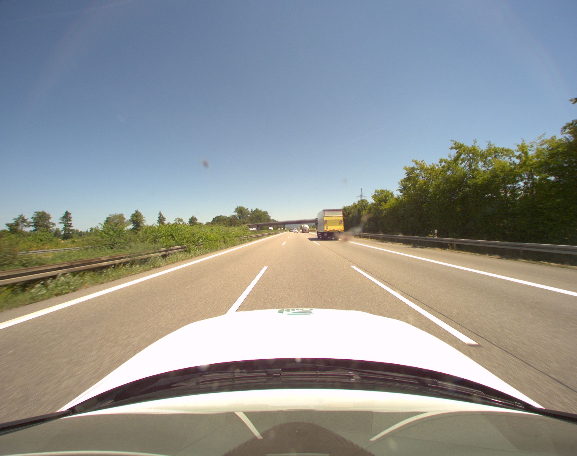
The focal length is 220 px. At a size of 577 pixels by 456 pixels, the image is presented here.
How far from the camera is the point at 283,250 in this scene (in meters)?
15.3

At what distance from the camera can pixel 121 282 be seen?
6.37 m

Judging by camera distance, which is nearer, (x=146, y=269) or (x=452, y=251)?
(x=146, y=269)

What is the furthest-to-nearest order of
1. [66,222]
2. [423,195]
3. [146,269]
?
[66,222] → [423,195] → [146,269]

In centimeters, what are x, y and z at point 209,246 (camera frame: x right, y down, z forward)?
(-570, 132, 1479)

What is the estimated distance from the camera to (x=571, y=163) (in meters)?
9.80

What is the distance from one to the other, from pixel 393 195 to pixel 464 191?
1686 cm

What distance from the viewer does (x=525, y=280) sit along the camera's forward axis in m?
6.10

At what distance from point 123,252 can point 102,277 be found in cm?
239

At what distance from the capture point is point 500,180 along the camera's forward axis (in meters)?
13.2

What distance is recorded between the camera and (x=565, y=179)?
10.2 meters

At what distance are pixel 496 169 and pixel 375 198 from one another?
1885cm

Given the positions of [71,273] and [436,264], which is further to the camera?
[436,264]

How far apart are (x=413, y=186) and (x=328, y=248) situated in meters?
12.8

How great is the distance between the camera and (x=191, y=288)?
5688 millimetres

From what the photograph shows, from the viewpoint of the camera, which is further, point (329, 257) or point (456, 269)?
point (329, 257)

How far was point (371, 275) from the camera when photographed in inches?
268

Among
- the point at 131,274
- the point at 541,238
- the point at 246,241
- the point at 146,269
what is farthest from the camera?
the point at 246,241

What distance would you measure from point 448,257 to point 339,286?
8275mm

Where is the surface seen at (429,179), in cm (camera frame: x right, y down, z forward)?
(1341, -456, 2119)

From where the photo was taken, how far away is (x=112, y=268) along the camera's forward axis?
7.05 meters

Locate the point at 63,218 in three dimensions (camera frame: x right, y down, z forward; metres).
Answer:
(-79.04, -2.80, 74.62)

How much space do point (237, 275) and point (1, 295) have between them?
4.93m
